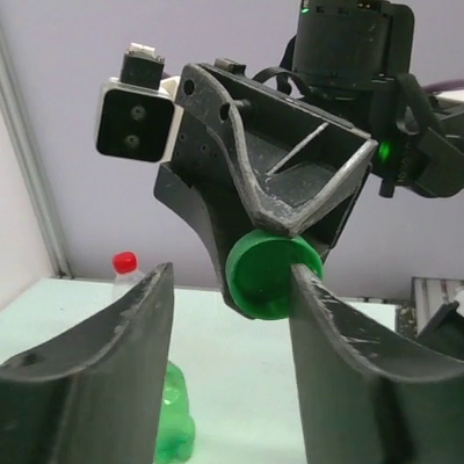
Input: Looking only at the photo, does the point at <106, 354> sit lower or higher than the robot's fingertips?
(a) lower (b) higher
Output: a
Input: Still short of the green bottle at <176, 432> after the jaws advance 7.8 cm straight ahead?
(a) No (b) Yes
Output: a
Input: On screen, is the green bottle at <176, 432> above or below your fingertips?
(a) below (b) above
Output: a
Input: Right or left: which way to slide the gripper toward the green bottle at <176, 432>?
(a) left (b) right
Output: a
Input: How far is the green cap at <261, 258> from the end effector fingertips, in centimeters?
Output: 1.2 cm.
